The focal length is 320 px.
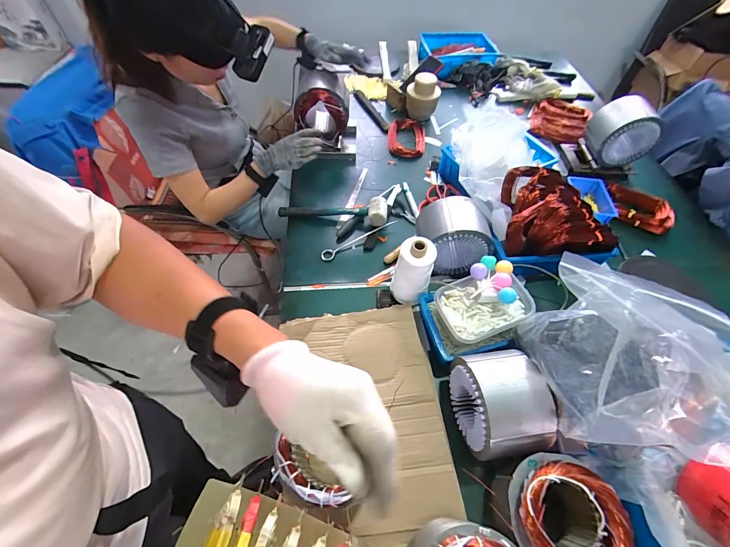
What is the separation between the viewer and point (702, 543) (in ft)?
1.450

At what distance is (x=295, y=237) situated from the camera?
83.8 centimetres

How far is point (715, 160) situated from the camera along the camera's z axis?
0.963 m

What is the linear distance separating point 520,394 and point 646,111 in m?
0.944

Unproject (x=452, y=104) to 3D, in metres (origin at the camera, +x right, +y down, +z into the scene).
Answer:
(0.337, -0.649, 1.215)

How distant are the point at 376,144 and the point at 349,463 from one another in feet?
3.118

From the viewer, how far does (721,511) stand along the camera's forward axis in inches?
16.78

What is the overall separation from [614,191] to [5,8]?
280.2 cm

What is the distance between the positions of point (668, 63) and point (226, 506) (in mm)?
2599

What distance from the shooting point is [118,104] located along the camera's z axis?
0.691 meters

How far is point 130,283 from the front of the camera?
31.0 centimetres

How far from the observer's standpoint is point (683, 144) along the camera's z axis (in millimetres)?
1036

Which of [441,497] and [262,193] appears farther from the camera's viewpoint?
[262,193]

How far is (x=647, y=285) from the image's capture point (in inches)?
14.29

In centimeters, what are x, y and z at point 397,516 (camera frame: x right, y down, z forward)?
(5.2, 39.1, 50.9)

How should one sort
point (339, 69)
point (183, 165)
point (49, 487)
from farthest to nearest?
1. point (339, 69)
2. point (183, 165)
3. point (49, 487)

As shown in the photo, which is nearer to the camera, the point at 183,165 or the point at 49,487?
the point at 49,487

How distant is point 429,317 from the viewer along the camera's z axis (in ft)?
2.154

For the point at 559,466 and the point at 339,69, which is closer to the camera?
the point at 559,466

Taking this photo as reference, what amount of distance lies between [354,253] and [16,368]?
2.079 ft

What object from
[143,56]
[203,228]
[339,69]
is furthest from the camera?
[339,69]

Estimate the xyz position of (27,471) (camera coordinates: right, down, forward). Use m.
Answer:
(-0.246, 0.144, 0.231)

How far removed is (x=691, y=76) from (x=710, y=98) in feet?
3.283
